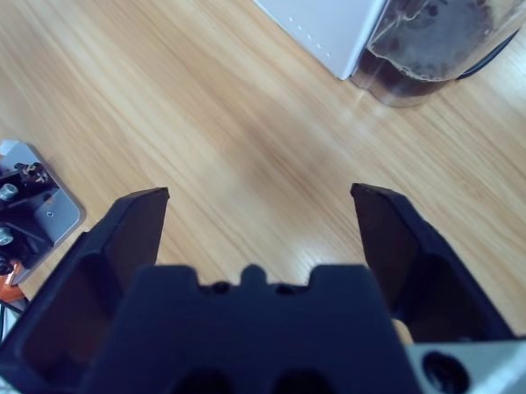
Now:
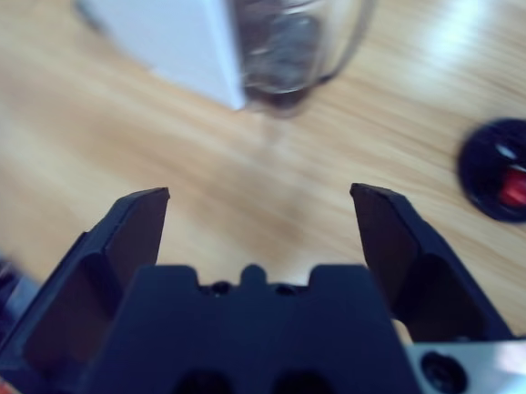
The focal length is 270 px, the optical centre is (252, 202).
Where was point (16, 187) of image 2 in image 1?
[70, 89]
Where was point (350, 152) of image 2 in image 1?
[451, 170]
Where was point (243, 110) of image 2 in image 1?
[347, 81]
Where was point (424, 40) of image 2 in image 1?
out of view
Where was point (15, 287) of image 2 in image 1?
[49, 196]
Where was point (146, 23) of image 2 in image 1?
out of view
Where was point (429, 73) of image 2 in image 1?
out of view
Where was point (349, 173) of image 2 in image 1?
[441, 193]
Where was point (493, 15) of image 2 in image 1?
out of view
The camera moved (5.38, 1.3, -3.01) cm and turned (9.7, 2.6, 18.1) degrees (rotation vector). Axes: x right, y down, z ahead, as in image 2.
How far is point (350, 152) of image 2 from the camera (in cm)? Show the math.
Match in image 1: (451, 170)
Lens distortion: small
With the camera's turn undone = (451, 170) rotated by (-9.7, -2.6, -18.1) degrees = (417, 160)
Parallax in x = 417 - 350 = 67 px
Pixels from centre = 417 - 252 = 165 px
Depth = (focal length * move right - pixels from centre * move ahead) / parallax = (270 * 5.38 - 165 * (-3.01)) / 67 = (1452.6 - (-496.65)) / 67 = 1949.25 / 67 = 29.1 cm
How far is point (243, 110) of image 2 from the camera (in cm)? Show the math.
Match in image 1: (347, 81)
Lens distortion: small
With the camera's turn undone = (347, 81) rotated by (-9.7, -2.6, -18.1) degrees = (296, 113)
Parallax in x = 296 - 243 = 53 px
Pixels from centre = 296 - 252 = 44 px
Depth = (focal length * move right - pixels from centre * move ahead) / parallax = (270 * 5.38 - 44 * (-3.01)) / 53 = (1452.6 - (-132.44)) / 53 = 1585.04 / 53 = 29.9 cm
